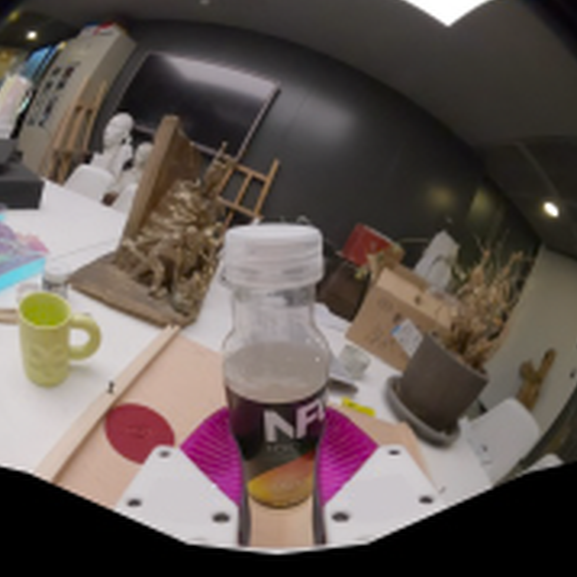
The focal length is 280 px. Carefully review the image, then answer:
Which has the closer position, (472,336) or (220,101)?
(472,336)

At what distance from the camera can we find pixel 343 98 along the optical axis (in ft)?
7.159

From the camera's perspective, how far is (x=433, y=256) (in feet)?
7.215

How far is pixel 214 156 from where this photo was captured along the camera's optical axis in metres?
2.242

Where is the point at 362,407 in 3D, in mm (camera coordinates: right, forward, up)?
(163, 558, -257)

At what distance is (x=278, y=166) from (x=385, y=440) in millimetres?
2339

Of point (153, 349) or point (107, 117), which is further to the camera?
point (107, 117)

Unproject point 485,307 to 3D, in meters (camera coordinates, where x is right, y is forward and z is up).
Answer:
(0.523, 0.610, -0.046)

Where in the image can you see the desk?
[14, 410]

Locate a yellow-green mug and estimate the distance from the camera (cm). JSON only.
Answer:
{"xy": [53, 336], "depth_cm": 22.4}

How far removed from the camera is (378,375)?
2.580 ft

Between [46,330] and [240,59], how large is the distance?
2.933m

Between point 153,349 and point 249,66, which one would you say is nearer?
point 153,349

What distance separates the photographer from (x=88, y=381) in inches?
11.43

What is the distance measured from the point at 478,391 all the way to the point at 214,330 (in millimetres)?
640

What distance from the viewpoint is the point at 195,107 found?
2.060 metres

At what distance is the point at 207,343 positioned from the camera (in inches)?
21.12

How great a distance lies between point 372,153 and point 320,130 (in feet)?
1.703

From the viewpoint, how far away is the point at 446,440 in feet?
1.695
